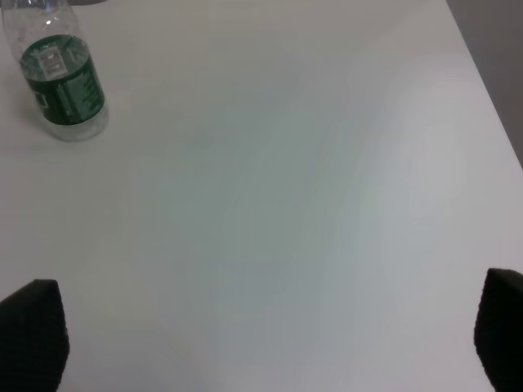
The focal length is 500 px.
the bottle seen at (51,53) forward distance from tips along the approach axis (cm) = 28.5
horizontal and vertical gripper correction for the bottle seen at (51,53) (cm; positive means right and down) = -14.8, -2.9
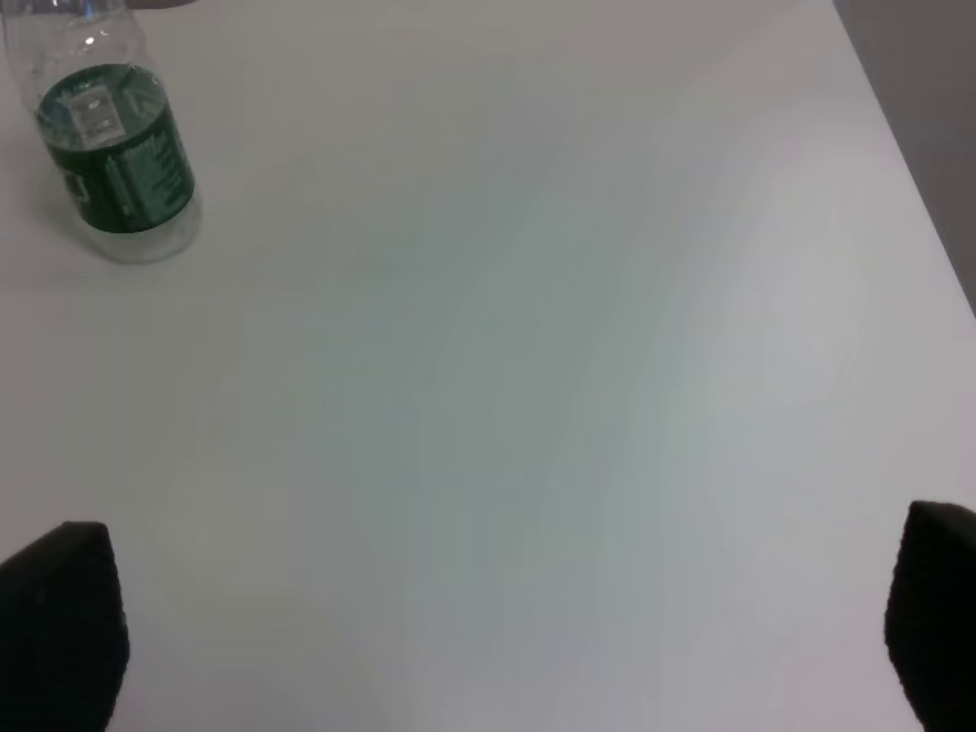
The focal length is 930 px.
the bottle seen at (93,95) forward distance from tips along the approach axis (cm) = 28.5
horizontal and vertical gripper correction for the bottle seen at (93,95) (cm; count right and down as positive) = -14.9, -3.0
